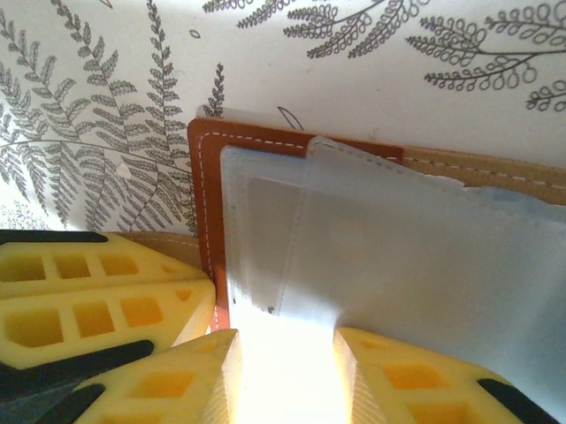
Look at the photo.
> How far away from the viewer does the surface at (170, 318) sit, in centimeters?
9.2 centimeters
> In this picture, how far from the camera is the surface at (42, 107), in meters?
0.128 meters
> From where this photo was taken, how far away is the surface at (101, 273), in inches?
3.8 inches
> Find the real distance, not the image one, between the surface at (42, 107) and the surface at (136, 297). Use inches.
3.4 inches
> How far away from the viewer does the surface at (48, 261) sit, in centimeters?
9.2 centimeters
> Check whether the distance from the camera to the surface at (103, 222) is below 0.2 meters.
Yep
